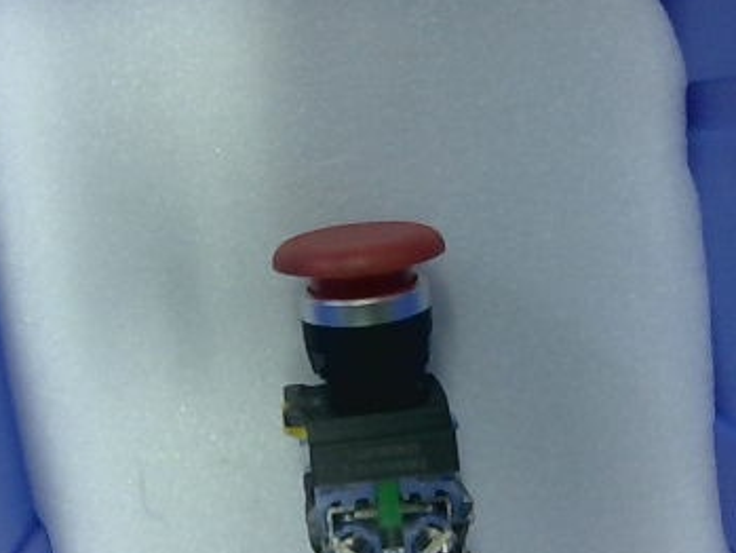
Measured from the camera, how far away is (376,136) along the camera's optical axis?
0.769 ft

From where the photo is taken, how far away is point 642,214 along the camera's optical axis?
240mm

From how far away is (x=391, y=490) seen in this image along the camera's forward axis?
216 millimetres

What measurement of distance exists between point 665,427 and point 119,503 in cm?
13.7

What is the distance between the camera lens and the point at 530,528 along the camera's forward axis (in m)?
0.251

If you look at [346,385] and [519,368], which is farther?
[519,368]

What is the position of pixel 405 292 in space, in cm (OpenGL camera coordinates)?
(0.8, -0.3, -21.1)

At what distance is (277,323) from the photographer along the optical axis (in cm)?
23.9

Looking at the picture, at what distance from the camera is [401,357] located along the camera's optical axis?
0.214m

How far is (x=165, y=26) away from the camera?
0.227 meters

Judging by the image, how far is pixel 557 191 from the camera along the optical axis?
23.9 cm

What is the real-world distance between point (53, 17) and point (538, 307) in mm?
135

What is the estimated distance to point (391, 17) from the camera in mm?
231

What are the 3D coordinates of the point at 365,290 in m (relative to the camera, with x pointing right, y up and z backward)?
(-0.001, -0.003, -0.209)

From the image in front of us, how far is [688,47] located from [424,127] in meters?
0.063

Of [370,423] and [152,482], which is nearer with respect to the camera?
[370,423]

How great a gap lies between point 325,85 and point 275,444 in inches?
3.50

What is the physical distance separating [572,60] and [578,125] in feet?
0.051

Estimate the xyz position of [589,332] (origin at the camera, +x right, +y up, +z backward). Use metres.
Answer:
(0.054, -0.014, -0.244)

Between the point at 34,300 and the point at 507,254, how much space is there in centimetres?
11.5

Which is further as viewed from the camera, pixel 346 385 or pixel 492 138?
pixel 492 138
